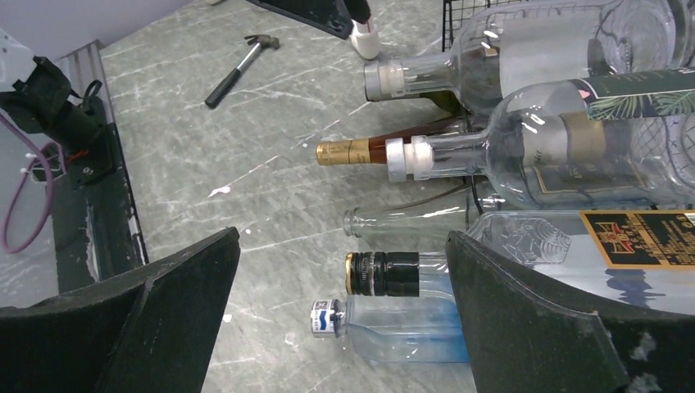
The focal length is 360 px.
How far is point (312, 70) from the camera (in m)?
0.58
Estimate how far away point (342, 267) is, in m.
0.41
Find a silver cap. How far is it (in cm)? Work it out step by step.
Location: (397, 167)
Endpoints: (393, 139), (398, 181)
Size in the image = √((398 − 393)² + (181 − 139)²) = 42 px
Real size ≈ 3.2 cm
Depth = focal length × real size ÷ size in the image = 360 × 3.2 ÷ 42 = 27.4 cm
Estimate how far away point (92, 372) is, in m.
0.07
